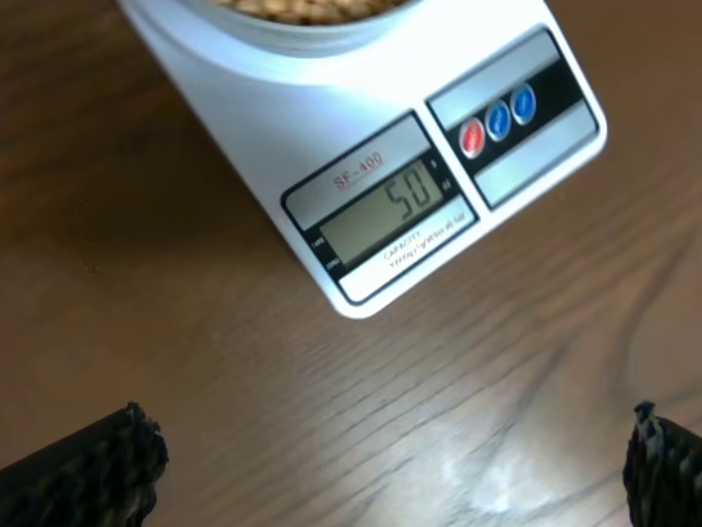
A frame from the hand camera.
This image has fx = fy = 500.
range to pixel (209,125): 19.9 cm
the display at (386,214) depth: 20.8 cm
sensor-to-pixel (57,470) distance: 7.4 cm
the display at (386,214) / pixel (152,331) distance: 10.9 cm
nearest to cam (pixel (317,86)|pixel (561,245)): Pixel (317,86)
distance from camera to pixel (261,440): 21.8 cm
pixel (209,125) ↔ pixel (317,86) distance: 4.4 cm
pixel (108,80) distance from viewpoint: 21.8 cm
